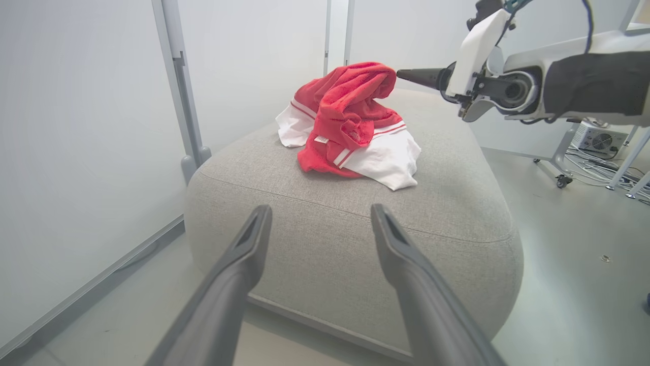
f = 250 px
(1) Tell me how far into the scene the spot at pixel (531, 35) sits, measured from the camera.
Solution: 0.976 meters.
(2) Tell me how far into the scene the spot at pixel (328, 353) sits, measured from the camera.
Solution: 0.470 meters.
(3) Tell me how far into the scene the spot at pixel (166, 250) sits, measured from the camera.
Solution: 0.663 meters.
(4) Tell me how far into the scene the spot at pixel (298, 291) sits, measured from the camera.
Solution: 0.387 meters.
